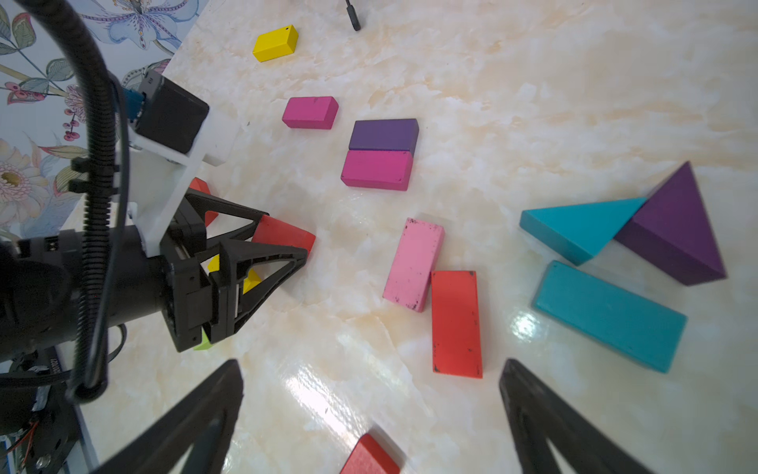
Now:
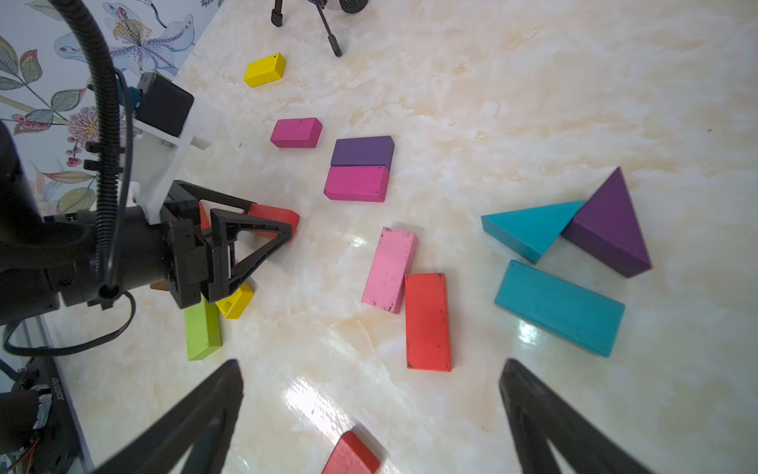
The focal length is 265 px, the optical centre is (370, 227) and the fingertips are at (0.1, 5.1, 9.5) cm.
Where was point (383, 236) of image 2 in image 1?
[407, 228]
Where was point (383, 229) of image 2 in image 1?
[407, 220]
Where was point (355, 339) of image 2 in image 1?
[373, 336]
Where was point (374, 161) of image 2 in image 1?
[396, 146]
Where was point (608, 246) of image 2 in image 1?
[673, 251]
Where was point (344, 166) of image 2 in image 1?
[364, 150]
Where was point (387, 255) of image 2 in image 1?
[412, 249]
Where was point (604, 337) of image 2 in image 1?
[661, 351]
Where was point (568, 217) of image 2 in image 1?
[626, 216]
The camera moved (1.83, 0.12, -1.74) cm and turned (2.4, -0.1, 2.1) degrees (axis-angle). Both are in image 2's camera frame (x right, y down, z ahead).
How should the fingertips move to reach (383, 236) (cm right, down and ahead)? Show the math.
In image 1: (407, 228)
Lens distortion: small
Without the rotation = (407, 228) rotated by (-2.4, 0.1, -2.1) degrees = (408, 238)
Parallax in x = 408 - 383 = 25 px
Pixels from centre = 408 - 370 = 38 px
Depth = (focal length * move right - pixels from centre * move ahead) / parallax = (265 * 1.83 - 38 * (-1.74)) / 25 = (484.95 - (-66.12)) / 25 = 551.07 / 25 = 22.0 cm
Right of the camera = (x - centre x) * depth / focal length = (383 - 370) * 22.0 / 265 = 1.1 cm
Down from the camera = (y - centre y) * depth / focal length = (236 - 227) * 22.0 / 265 = 0.7 cm
Offset = (right, down, depth) - fingertips = (1.1, 0.7, 22.0) - (0.1, 5.1, 9.5) = (1.0, -4.4, 12.5) cm
Would closing now pinch that exact spot? no
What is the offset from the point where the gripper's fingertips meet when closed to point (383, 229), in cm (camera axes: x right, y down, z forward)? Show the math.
In image 1: (407, 220)
Lens distortion: small
Without the rotation = (407, 220) rotated by (-2.4, 0.1, -2.1) degrees = (407, 230)
Parallax in x = 407 - 383 = 24 px
Pixels from centre = 407 - 370 = 37 px
Depth = (focal length * move right - pixels from centre * move ahead) / parallax = (265 * 1.83 - 37 * (-1.74)) / 24 = (484.95 - (-64.38)) / 24 = 549.33 / 24 = 22.9 cm
Right of the camera = (x - centre x) * depth / focal length = (383 - 370) * 22.9 / 265 = 1.1 cm
Down from the camera = (y - centre y) * depth / focal length = (229 - 227) * 22.9 / 265 = 0.2 cm
Offset = (right, down, depth) - fingertips = (1.1, 0.2, 22.9) - (0.1, 5.1, 9.5) = (1.0, -4.9, 13.4) cm
Would closing now pinch that exact spot? no
